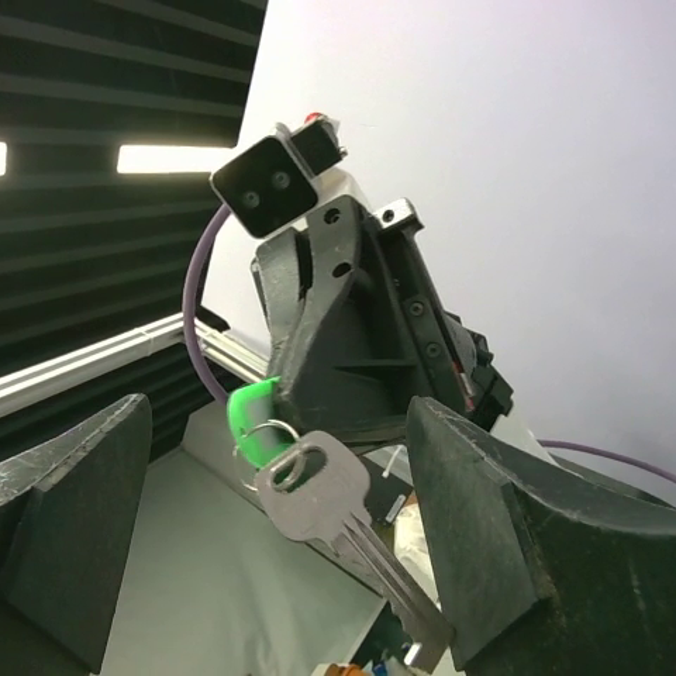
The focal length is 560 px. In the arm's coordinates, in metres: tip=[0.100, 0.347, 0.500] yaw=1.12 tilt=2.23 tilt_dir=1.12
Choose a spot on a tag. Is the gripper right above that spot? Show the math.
Tag: pixel (251, 418)
Where the gripper would land: (279, 405)
Gap right in the image ≈ -0.009 m
Gap up in the image ≈ -0.004 m
Image right, in the arm's axes = (cos(yaw), sin(yaw)) = (cos(1.12), sin(1.12)) = (0.436, 0.900)
Image up, in the arm's axes = (-sin(yaw), cos(yaw)) = (-0.900, 0.436)
Move = gap right × image right + gap up × image up = -0.009 × (0.436, 0.900) + (-0.004) × (-0.900, 0.436) = (0.000, -0.010) m
Goal = tip + move = (0.100, 0.347) + (0.000, -0.010) = (0.100, 0.337) m
Length of the move = √(0.000² + (-0.010)²) = 0.010 m
Lined up (within 0.02 m)? 0.010 < 0.02, so yes
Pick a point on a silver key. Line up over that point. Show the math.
Silver key: pixel (338, 496)
Where the gripper would land: (279, 405)
Gap right in the image ≈ -0.012 m (measured parallel to the ground, though from here the point appears right of the landing spot)
Gap up in the image ≈ -0.003 m
Image right, in the arm's axes = (cos(yaw), sin(yaw)) = (cos(1.12), sin(1.12)) = (0.436, 0.900)
Image up, in the arm's axes = (-sin(yaw), cos(yaw)) = (-0.900, 0.436)
Move = gap right × image right + gap up × image up = -0.012 × (0.436, 0.900) + (-0.003) × (-0.900, 0.436) = (-0.003, -0.012) m
Goal = tip + move = (0.100, 0.347) + (-0.003, -0.012) = (0.097, 0.335) m
Length of the move = √((-0.003)² + (-0.012)²) = 0.012 m
Already lined up (within 0.02 m)? 0.012 < 0.02, so yes
